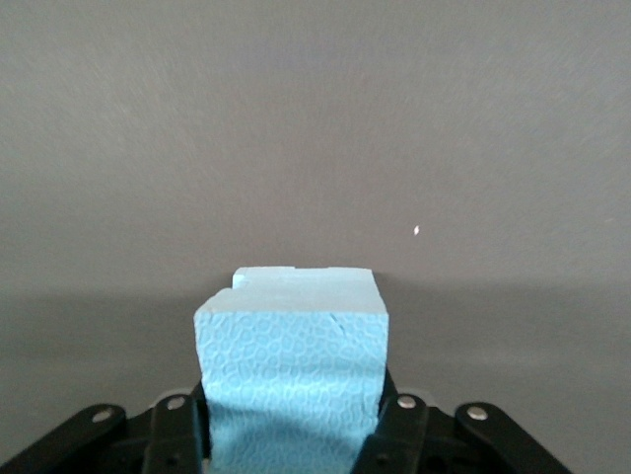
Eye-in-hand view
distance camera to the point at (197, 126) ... 182 mm
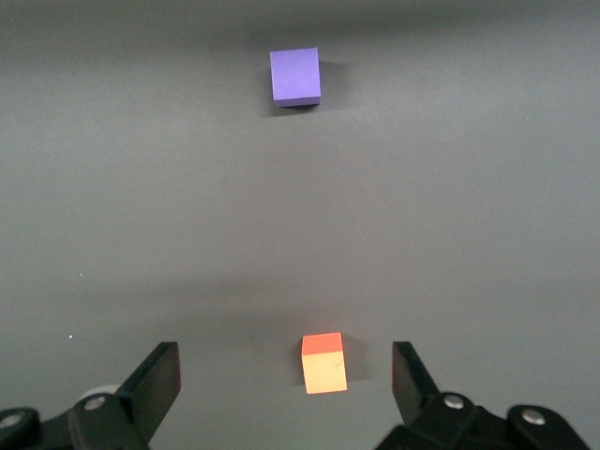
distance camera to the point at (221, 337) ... 586 mm
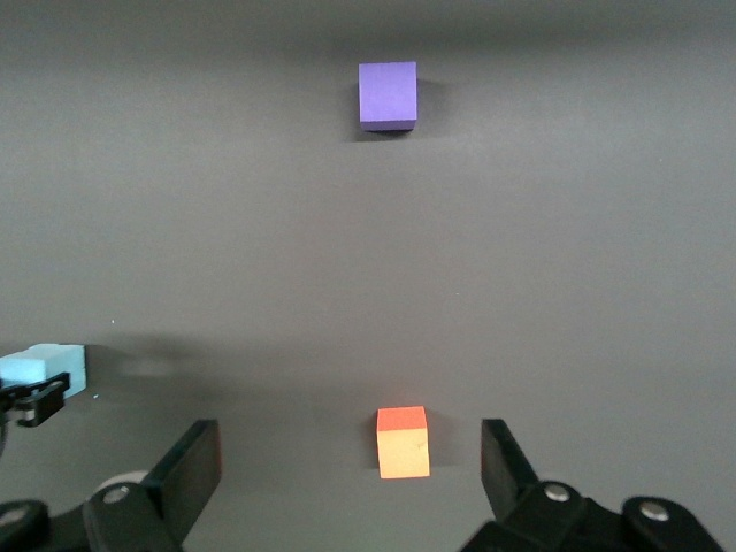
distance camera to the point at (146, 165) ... 549 mm
